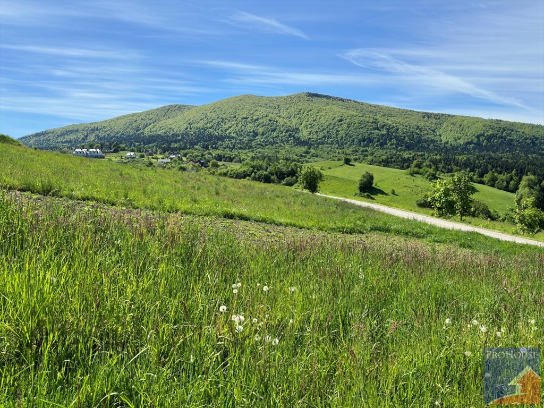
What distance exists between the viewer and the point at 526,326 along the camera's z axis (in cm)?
392

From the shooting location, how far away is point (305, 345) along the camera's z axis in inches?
126

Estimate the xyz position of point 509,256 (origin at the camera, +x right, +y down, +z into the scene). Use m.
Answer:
(8.47, 1.87, 12.05)

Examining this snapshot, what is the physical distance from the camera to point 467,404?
2721mm

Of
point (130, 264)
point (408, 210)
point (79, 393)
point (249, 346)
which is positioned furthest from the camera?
point (408, 210)

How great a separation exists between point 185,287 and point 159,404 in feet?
5.67

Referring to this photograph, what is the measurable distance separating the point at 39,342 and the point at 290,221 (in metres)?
13.0

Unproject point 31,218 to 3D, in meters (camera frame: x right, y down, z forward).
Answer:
(-3.49, 0.21, 4.90)

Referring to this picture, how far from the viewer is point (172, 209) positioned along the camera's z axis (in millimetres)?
13156

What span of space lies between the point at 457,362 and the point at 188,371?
2.42 metres

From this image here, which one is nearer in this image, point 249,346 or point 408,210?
point 249,346

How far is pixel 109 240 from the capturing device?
496 centimetres

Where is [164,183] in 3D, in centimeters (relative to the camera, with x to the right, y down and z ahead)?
(-650, -124, 2042)

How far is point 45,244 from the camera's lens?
4312 mm

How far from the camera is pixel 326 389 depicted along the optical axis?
266 cm

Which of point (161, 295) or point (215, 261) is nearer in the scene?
point (161, 295)

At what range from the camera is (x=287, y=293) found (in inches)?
160

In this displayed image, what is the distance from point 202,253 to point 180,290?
1.42m

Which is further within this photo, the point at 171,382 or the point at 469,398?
the point at 469,398

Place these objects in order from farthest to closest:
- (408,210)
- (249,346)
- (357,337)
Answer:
1. (408,210)
2. (357,337)
3. (249,346)

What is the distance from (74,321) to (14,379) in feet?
1.74

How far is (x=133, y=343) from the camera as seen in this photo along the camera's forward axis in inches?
108

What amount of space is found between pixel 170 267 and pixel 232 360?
1.73m
